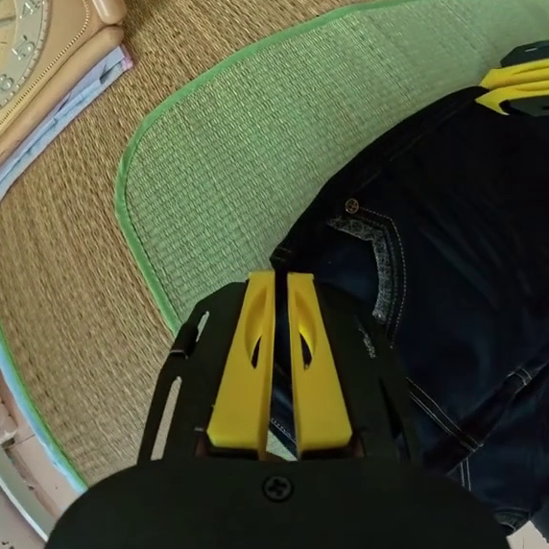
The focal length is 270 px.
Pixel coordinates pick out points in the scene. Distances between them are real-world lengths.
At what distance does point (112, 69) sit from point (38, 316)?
25.9 centimetres

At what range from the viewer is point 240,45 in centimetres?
19.1

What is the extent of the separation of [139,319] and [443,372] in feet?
0.790

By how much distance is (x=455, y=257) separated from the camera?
6.54 inches

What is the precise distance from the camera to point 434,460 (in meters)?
0.163

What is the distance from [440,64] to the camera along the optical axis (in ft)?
0.568

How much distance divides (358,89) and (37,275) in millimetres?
343

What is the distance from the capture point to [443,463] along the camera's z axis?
0.160m

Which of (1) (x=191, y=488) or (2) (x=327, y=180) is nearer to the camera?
(1) (x=191, y=488)

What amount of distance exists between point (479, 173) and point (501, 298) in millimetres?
96

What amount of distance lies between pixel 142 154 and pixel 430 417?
31.2 cm

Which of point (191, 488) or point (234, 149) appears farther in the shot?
point (234, 149)

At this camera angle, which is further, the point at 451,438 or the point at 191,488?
the point at 451,438

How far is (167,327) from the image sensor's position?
200 millimetres

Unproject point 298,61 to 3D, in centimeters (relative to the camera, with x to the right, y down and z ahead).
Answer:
(1.9, -17.9, 18.6)

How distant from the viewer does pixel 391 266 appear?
0.172 meters

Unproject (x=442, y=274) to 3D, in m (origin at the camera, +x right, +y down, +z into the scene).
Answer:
(0.118, -0.001, 0.168)

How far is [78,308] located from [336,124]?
271mm

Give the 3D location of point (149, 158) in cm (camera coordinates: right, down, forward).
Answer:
(-10.4, -9.6, 19.9)

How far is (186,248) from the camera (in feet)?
0.649

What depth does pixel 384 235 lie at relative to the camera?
171mm
